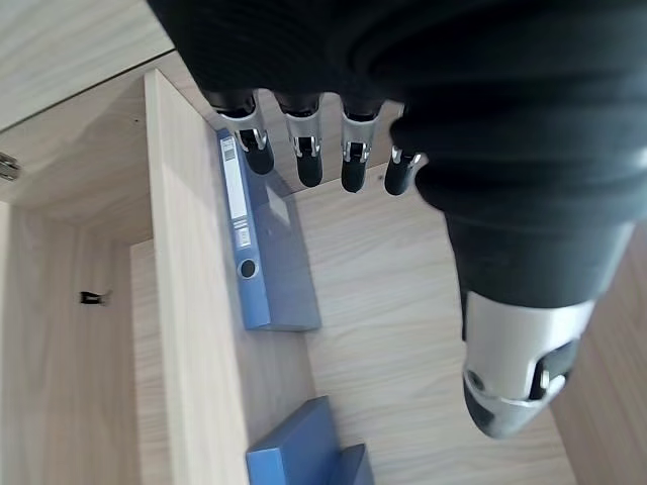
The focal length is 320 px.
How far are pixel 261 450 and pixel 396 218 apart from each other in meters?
0.448

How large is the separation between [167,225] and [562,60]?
1.028ft

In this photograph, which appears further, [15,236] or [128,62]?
[15,236]

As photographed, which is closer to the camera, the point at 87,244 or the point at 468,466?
the point at 468,466

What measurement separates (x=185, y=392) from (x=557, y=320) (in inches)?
10.68

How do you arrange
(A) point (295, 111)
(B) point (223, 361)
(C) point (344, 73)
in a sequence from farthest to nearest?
(B) point (223, 361) > (A) point (295, 111) > (C) point (344, 73)

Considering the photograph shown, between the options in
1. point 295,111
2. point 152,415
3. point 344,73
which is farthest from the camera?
point 152,415

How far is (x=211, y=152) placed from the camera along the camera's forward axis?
421 millimetres

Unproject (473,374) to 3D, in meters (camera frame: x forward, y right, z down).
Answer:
(0.084, 0.038, 0.030)

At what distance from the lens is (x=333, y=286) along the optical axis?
0.610 meters

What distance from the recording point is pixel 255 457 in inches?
12.12

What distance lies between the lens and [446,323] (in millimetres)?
550

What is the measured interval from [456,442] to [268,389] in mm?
329

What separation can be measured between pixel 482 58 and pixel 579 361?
19.23 inches

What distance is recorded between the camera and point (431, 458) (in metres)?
0.510

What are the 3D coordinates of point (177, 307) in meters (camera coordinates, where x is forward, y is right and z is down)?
(0.277, -0.134, 0.041)

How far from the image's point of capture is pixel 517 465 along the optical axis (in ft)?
1.583

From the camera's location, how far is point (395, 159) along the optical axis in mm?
167

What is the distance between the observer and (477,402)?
0.086m

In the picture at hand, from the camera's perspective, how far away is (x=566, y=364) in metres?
0.072

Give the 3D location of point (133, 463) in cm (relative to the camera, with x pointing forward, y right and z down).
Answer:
(57.1, -35.4, 36.7)

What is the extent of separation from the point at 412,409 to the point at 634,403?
291mm

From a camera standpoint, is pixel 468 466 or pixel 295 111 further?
pixel 468 466
